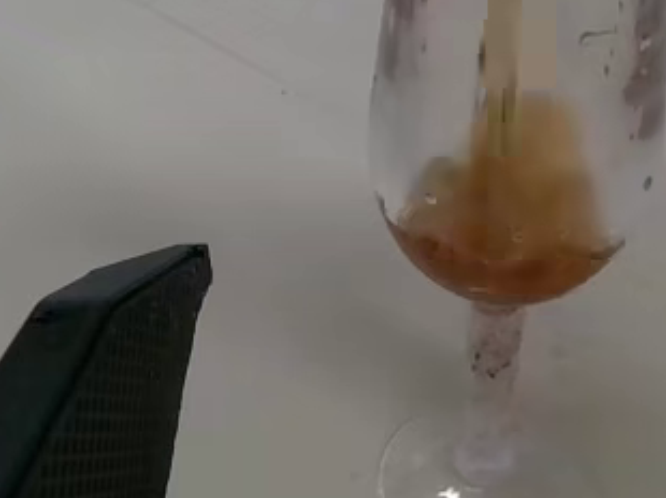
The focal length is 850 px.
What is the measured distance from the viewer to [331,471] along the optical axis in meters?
0.274

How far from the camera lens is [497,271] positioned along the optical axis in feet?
0.618

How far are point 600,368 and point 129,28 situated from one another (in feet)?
1.361

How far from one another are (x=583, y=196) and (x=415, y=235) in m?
0.040

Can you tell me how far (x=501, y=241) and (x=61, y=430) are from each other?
0.132 m

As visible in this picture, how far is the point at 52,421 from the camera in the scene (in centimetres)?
6.6

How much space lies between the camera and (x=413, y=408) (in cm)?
29.3

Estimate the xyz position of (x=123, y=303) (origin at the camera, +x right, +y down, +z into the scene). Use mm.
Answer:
(-19, 5, 80)

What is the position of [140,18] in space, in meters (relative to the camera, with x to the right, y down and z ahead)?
(-0.135, -0.164, 0.602)

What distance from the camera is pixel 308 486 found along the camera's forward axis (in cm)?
27.0

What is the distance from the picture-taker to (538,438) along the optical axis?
27.9 cm

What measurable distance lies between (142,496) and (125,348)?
1.5 cm

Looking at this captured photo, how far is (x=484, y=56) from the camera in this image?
16.5 cm

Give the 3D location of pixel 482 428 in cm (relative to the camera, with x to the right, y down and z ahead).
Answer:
(4.8, 5.7, 26.9)

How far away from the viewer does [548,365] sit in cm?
30.5

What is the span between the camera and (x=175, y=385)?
0.094 metres
